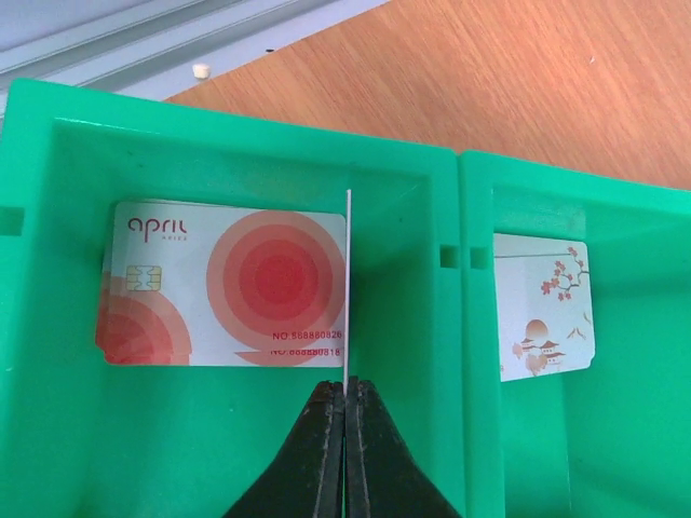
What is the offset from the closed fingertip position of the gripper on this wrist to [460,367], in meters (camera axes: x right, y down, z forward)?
(0.033, -0.002, 0.025)

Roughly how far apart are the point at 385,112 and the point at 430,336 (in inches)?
5.47

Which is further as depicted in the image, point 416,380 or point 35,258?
point 416,380

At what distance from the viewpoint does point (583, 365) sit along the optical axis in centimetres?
19.7

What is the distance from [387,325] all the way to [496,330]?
0.039m

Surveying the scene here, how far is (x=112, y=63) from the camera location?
0.208 metres

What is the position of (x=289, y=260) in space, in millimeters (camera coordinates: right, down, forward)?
(-20, 2, 163)

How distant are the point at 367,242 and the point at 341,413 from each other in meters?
0.097

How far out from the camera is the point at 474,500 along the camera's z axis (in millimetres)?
114

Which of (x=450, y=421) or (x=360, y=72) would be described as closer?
(x=450, y=421)

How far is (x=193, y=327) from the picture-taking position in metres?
0.150

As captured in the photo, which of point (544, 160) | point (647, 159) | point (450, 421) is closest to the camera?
point (450, 421)

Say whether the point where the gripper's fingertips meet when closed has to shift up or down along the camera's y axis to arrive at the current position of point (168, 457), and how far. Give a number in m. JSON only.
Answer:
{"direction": "down", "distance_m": 0.044}

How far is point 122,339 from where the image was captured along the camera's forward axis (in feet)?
0.470

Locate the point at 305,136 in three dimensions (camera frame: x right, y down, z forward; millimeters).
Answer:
(-10, -33, 118)

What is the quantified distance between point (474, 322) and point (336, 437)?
0.213 feet

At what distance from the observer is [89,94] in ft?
0.335

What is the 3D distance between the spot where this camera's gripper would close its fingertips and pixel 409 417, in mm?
41

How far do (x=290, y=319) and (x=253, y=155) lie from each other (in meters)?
0.068

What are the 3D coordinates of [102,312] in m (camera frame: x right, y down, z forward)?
(-0.082, 0.019, 0.143)

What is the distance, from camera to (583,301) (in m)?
0.203

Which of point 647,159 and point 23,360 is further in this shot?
point 647,159

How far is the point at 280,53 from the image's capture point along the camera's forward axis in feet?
0.680

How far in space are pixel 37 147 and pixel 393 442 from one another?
10.1 cm

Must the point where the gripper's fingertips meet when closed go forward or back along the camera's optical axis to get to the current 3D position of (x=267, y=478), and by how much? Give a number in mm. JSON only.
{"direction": "back", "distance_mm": 38}

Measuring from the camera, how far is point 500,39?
25.2 cm

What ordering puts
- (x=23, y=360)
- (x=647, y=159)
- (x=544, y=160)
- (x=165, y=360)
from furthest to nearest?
(x=647, y=159)
(x=544, y=160)
(x=165, y=360)
(x=23, y=360)
